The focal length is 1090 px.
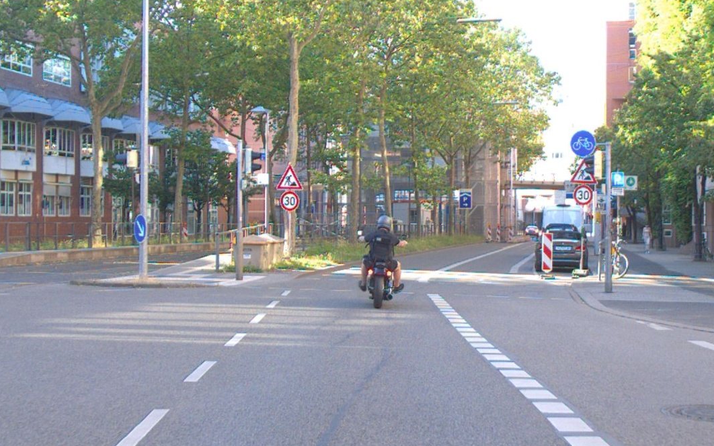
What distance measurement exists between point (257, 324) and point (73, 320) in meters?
2.67

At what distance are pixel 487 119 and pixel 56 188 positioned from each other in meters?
30.7

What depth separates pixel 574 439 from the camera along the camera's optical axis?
736 cm

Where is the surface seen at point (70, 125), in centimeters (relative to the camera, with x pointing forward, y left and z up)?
(7593, 1988, 646)

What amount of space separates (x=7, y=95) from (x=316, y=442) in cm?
6474

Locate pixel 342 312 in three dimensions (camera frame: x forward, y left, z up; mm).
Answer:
(17811, 241, -1401)

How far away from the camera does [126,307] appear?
18074mm

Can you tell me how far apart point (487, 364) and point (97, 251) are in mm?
33059

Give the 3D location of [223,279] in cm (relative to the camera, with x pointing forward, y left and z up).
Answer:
(2680, 328, -131)

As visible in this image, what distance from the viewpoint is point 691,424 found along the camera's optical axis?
7889mm

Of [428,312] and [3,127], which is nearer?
[428,312]

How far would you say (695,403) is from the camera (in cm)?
875

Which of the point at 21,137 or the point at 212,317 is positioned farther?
the point at 21,137

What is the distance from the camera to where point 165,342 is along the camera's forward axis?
13.2 meters

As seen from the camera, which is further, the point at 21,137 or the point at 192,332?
the point at 21,137

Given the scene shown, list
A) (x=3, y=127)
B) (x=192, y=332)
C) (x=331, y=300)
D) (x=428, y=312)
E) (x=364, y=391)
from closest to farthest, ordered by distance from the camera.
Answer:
(x=364, y=391) → (x=192, y=332) → (x=428, y=312) → (x=331, y=300) → (x=3, y=127)

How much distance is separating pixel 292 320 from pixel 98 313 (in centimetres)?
315

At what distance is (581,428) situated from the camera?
25.3 ft

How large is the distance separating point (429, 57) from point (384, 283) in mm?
38040

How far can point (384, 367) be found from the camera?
10983 mm

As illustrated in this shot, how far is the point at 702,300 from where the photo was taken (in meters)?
22.1

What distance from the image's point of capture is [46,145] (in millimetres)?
73090

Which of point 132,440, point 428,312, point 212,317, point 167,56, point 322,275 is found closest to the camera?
point 132,440
